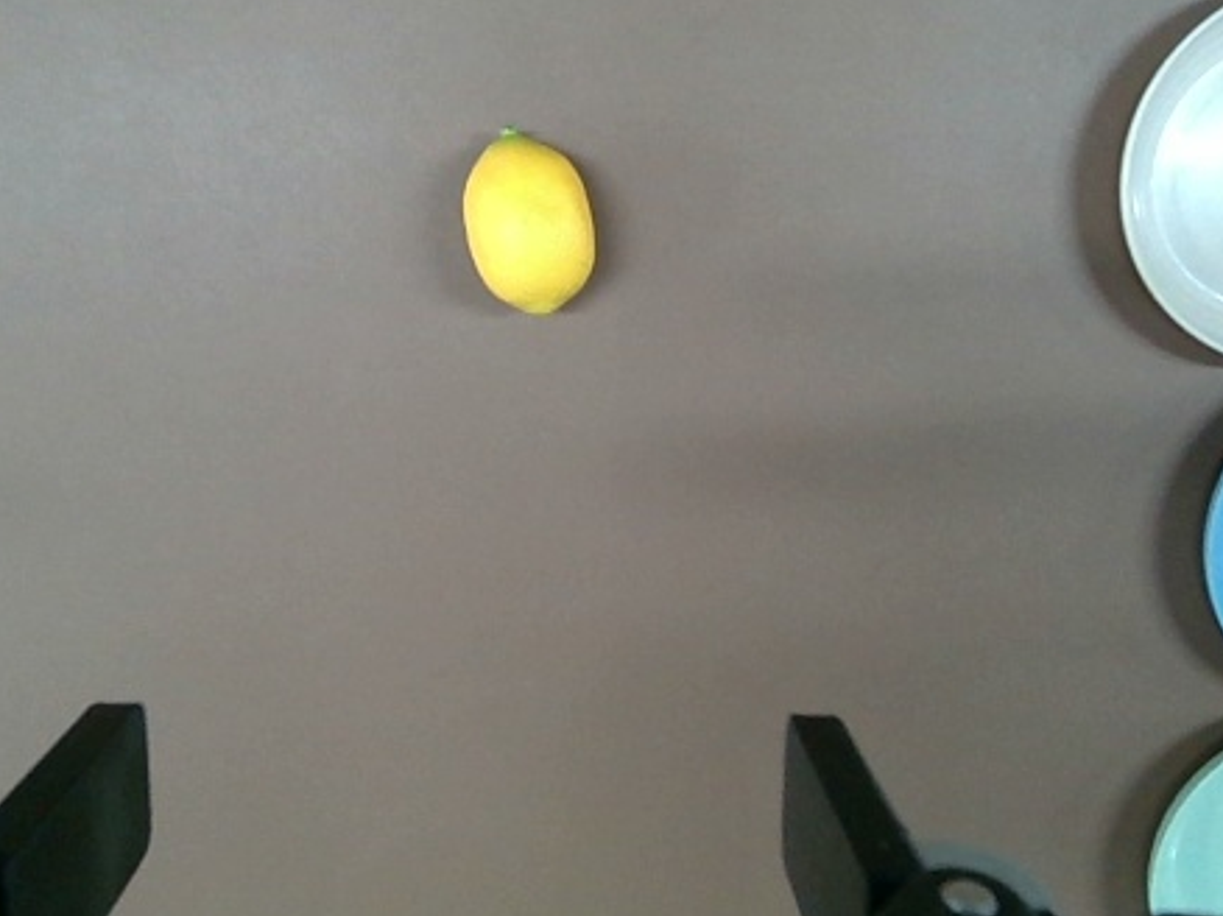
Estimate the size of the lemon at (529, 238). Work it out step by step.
Actual size ≈ 8.5 cm
Opposite edges: (529, 138), (529, 311)
Apparent size = 311 - 138 = 173 px
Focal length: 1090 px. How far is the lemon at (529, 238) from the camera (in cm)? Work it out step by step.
Depth = focal length × actual size / apparent size = 1090 × 8.5 / 173 = 53.6 cm
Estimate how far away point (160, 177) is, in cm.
57.1
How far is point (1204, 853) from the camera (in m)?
0.611
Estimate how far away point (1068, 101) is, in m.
0.563
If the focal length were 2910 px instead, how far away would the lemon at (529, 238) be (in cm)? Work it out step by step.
Depth = focal length × actual size / apparent size = 2910 × 8.5 / 173 = 143.0 cm
